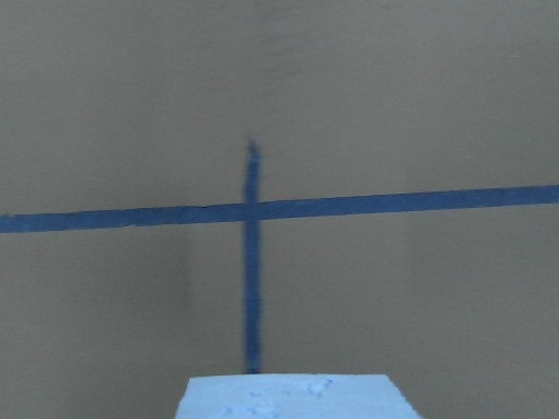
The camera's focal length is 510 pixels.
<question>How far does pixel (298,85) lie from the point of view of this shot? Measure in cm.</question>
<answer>Somewhere near 28.3 cm.</answer>
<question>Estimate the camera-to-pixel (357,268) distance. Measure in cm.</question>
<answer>It's 28.3 cm away.</answer>
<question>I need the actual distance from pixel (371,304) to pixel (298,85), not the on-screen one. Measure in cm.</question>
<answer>About 12.8 cm apart.</answer>
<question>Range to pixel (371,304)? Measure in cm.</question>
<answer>Around 28.3 cm.</answer>
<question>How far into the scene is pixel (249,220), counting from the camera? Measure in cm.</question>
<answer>I'd estimate 28.0 cm.</answer>
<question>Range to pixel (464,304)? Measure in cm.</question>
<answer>It's about 28.5 cm away.</answer>
